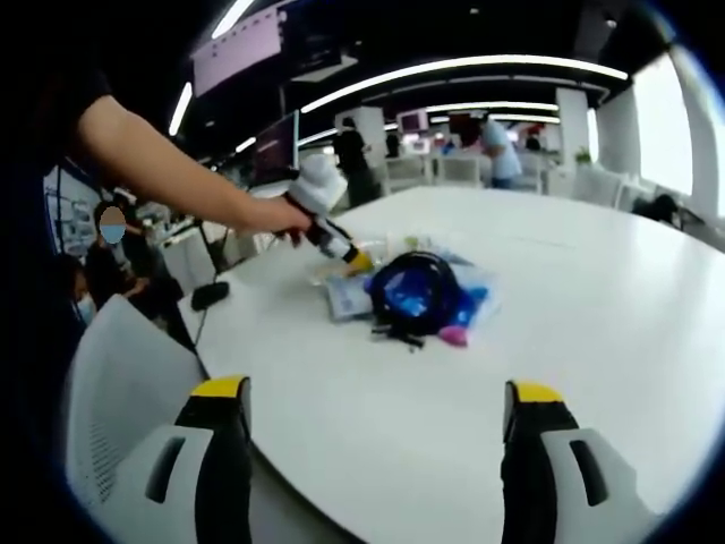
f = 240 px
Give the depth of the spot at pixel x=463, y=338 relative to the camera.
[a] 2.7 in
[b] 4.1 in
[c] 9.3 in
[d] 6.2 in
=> c
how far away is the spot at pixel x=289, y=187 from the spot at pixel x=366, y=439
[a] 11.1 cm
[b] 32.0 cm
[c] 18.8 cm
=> b
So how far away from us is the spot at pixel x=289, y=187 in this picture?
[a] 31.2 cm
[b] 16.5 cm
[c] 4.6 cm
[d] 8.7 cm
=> a
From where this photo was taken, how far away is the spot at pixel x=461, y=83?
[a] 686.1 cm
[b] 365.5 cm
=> b
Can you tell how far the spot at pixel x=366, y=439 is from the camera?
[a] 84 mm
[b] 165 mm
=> b
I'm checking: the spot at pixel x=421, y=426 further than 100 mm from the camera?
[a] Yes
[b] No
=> a
